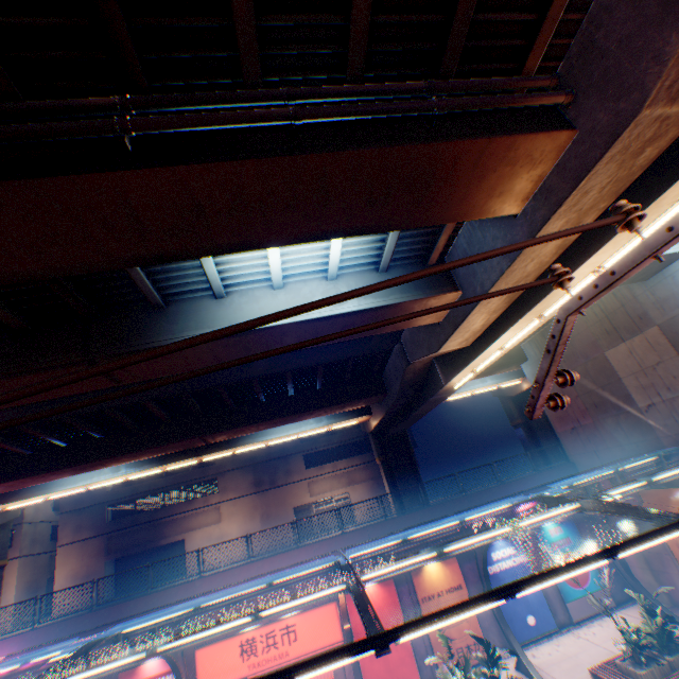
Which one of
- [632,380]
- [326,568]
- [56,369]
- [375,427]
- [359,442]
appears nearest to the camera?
[56,369]

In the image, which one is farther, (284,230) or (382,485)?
(382,485)

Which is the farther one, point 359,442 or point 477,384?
point 359,442

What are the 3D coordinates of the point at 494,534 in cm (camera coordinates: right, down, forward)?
(435, 545, 951)

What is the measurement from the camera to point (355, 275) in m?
11.3

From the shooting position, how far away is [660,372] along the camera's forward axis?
15.4 m

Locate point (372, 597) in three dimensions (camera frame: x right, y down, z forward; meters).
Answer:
(1.68, 13.00, 17.08)

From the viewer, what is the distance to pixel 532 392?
2752 mm

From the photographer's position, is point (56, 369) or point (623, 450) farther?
point (623, 450)

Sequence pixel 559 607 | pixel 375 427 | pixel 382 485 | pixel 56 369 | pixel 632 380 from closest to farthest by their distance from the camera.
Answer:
pixel 56 369, pixel 632 380, pixel 559 607, pixel 375 427, pixel 382 485

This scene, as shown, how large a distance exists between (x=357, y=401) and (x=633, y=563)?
56.8 ft

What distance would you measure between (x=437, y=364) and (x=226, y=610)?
15.8 m

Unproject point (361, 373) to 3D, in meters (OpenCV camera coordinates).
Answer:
(1.39, 2.20, 21.69)

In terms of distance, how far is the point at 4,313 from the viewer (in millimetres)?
8625

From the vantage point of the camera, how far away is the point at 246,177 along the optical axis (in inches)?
221

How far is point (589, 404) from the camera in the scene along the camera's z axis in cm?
1927

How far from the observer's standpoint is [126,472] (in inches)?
901

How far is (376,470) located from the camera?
39812 mm

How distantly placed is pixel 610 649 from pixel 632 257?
2173cm

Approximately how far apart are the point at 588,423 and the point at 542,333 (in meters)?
5.78

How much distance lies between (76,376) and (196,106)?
19.3 feet

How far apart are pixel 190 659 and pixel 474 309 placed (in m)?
19.8

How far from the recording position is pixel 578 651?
15.3 m
